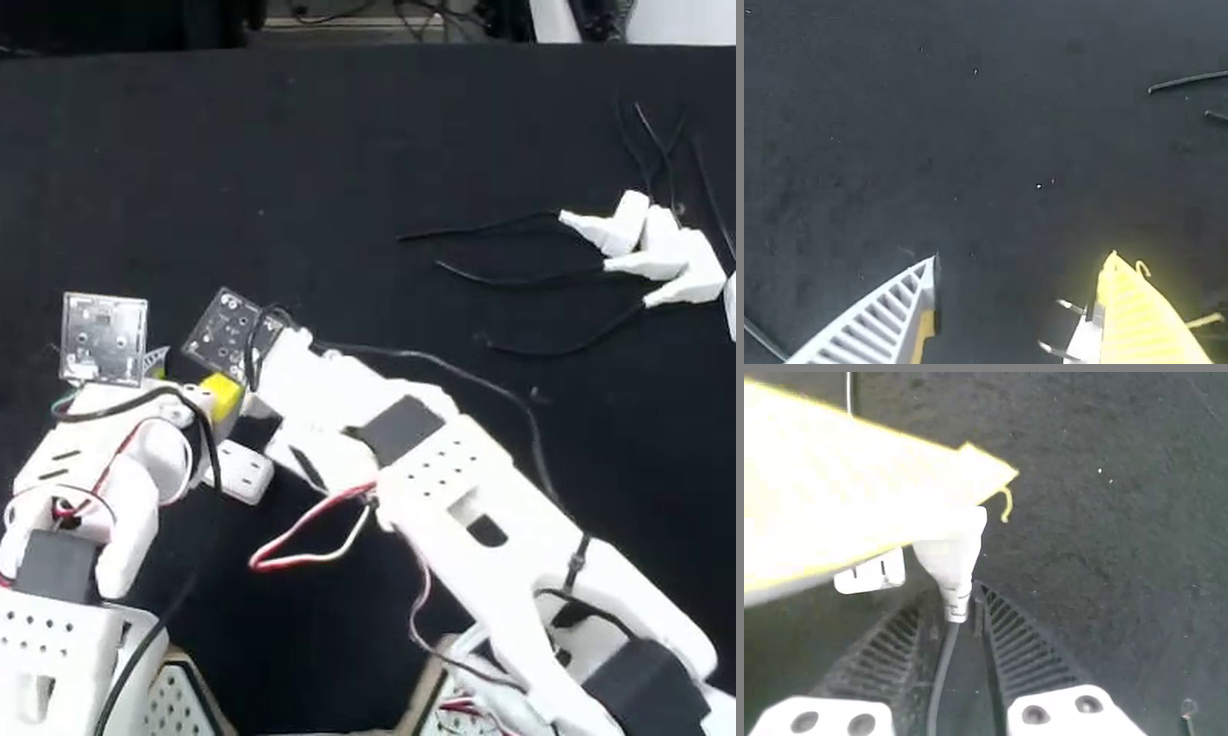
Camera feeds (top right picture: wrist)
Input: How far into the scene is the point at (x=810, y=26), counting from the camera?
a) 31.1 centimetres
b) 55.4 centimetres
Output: a
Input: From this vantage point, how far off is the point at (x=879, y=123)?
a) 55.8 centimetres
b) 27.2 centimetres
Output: b
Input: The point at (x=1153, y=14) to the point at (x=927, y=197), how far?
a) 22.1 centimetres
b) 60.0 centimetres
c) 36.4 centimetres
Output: a
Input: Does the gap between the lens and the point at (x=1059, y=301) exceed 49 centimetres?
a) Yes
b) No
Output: b
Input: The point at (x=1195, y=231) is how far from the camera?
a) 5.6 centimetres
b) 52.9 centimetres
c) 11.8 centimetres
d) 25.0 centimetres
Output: d
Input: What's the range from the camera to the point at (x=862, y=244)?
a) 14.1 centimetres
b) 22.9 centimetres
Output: b
